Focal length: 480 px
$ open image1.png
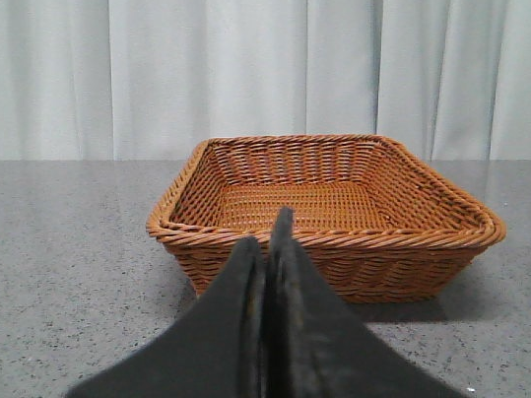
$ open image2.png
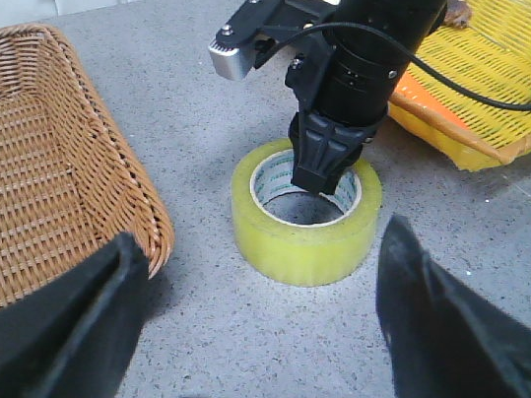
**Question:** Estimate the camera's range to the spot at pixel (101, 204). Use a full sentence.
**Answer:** Looking through the camera, the spot at pixel (101, 204) is about 365 mm away.

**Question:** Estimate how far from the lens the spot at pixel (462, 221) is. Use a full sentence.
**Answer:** The spot at pixel (462, 221) appears at a camera distance of 395 mm.

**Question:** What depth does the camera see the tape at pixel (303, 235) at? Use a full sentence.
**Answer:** The tape at pixel (303, 235) appears at a camera distance of 325 mm.

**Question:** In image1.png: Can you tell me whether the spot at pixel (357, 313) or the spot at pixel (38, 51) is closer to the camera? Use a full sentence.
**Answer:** Of the spot at pixel (357, 313) and the spot at pixel (38, 51), the camera is closer to the spot at pixel (357, 313).

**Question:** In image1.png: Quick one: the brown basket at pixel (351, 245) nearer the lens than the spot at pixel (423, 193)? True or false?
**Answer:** true

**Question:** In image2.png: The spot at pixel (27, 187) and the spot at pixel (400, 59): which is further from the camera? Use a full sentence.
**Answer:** Of the spot at pixel (27, 187) and the spot at pixel (400, 59), the more distant from the viewpoint is the spot at pixel (27, 187).

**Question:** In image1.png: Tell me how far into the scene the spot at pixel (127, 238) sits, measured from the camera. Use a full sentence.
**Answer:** The spot at pixel (127, 238) has a depth from the camera of 483 mm.

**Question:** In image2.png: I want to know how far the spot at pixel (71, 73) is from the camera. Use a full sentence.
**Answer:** From the look of it, the spot at pixel (71, 73) is 415 mm from the camera.

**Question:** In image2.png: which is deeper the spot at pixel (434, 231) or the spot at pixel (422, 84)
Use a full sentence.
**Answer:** As for the spot at pixel (434, 231) and the spot at pixel (422, 84), the farther away is the spot at pixel (422, 84).

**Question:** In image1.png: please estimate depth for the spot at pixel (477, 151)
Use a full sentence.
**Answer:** The spot at pixel (477, 151) is at a depth of 807 mm.

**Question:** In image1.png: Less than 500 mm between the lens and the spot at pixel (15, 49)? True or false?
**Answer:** false

